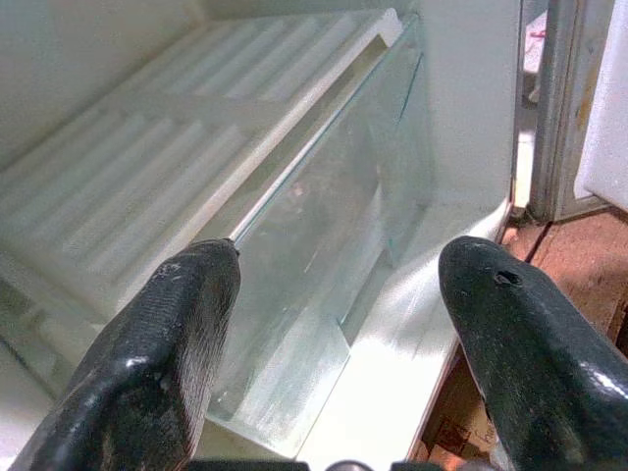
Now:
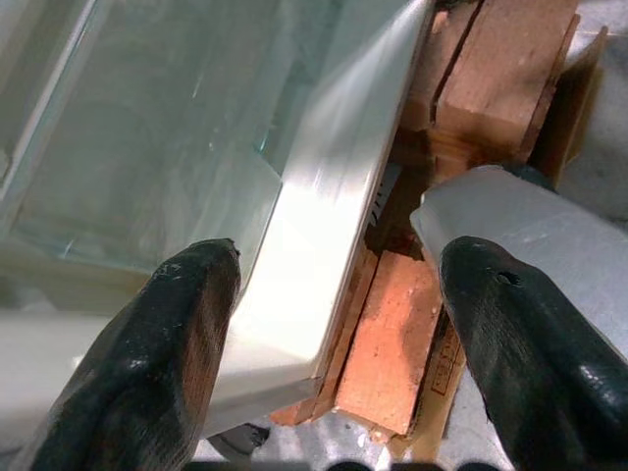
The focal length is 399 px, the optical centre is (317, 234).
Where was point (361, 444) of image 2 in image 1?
out of view
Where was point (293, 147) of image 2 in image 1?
[367, 323]
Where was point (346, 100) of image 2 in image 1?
[423, 290]
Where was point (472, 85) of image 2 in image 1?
hidden
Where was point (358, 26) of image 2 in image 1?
[439, 229]
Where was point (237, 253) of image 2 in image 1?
on the gripper
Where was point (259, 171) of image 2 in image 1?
[334, 340]
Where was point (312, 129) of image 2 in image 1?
[387, 309]
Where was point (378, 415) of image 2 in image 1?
out of view
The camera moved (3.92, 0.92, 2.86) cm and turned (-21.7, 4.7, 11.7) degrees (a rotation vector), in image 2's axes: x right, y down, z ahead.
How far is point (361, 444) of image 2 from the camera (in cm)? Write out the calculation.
Match in image 1: out of view, so can't triangulate
Depth by eye ≈ 51.1 cm
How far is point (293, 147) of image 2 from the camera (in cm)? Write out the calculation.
Match in image 1: (367, 323)
Lens distortion: small
With the camera's turn undone = (367, 323) rotated by (21.7, -4.7, -11.7) degrees = (335, 162)
Disparity in x = 335 − 293 = 42 px
Pixels from centre = 335 − 317 = 18 px
Depth = (focal length × move right − pixels from centre × move ahead) ÷ disparity = (399 × 3.92 − 18 × 2.86) ÷ 42 = (1564.08 − 51.48) ÷ 42 = 1512.6 ÷ 42 = 36.0 cm
